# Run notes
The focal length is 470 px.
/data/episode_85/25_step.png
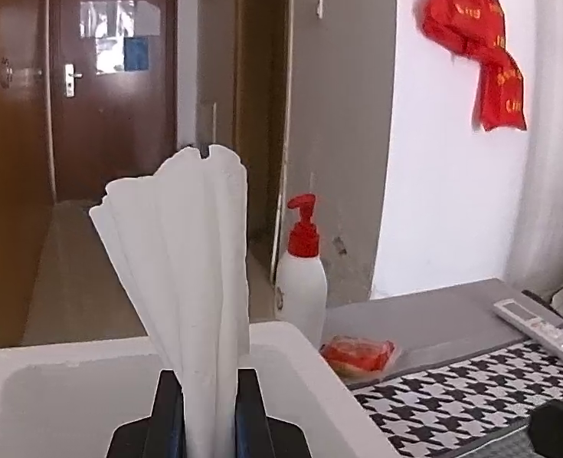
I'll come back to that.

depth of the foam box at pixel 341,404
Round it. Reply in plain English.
The camera is 20 centimetres from the foam box at pixel 341,404.
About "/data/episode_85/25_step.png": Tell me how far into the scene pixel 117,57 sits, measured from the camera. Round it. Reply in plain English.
337 centimetres from the camera.
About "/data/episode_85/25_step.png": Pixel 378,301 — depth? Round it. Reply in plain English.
Pixel 378,301 sits about 65 centimetres away.
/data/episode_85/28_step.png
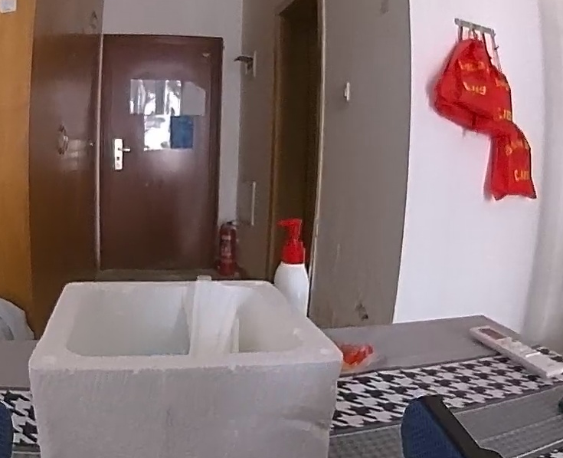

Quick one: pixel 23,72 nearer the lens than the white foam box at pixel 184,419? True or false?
false
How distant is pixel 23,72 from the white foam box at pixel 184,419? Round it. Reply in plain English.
Roughly 140 centimetres.
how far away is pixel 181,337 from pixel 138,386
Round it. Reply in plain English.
Around 16 centimetres, point to point.
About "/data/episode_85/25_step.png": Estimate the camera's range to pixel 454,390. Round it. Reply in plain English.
It's roughly 46 centimetres from the lens.
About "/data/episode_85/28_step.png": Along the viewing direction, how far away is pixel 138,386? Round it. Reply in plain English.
Around 23 centimetres.
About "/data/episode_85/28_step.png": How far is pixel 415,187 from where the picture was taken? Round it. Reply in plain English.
Maybe 161 centimetres.
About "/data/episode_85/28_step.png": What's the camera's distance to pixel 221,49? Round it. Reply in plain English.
385 centimetres or so.
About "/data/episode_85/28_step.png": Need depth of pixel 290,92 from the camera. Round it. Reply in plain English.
The camera is 291 centimetres from pixel 290,92.
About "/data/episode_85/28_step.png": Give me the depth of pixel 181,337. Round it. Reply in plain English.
Approximately 38 centimetres.
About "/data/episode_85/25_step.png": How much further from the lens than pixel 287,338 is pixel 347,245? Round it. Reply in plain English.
150 centimetres behind.
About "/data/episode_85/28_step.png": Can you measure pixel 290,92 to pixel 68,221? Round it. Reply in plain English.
Close to 157 centimetres.
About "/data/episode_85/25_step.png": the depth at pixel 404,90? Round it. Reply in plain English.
I'd say 142 centimetres.
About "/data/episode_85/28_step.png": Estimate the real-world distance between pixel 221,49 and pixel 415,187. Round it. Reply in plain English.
Straight line: 282 centimetres.
